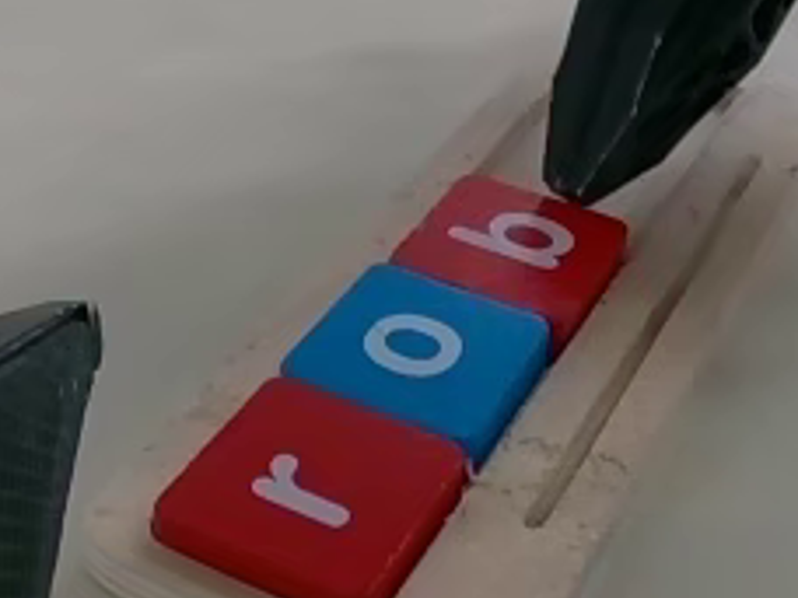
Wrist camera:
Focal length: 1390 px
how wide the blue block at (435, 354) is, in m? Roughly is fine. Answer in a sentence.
Edge to edge, the blue block at (435, 354) spans 0.03 meters.
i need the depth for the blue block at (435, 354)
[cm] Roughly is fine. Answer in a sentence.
The camera sees the blue block at (435, 354) at a depth of 19 centimeters.
